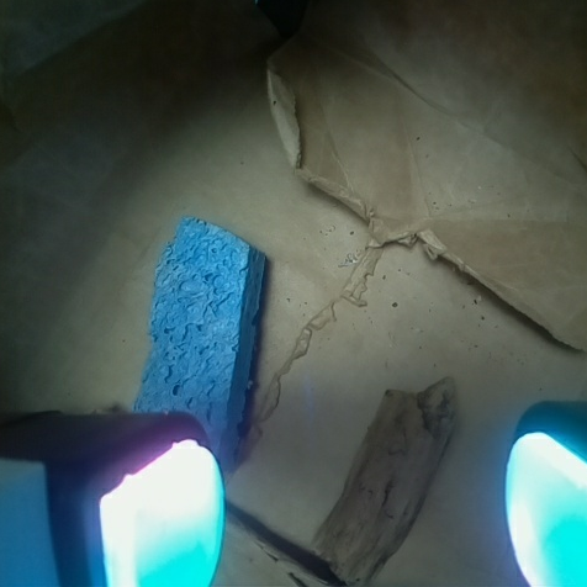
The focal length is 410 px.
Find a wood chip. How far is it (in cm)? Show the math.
Pixel: (387, 482)
Endpoints: (354, 460), (426, 495)
Apparent size = √((426 - 354)² + (495 - 460)²) = 80 px
Real size ≈ 2.5 cm
Distance from the camera = focal length · real size / apparent size = 410 · 2.5 / 80 = 12.8 cm
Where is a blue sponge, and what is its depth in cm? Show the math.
Pixel: (202, 336)
Endpoints: (151, 335), (255, 352)
Apparent size = √((255 - 151)² + (352 - 335)²) = 105 px
Real size ≈ 3.0 cm
Distance from the camera = focal length · real size / apparent size = 410 · 3.0 / 105 = 11.7 cm
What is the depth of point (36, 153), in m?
0.105
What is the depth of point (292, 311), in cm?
13.6
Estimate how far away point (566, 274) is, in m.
0.133
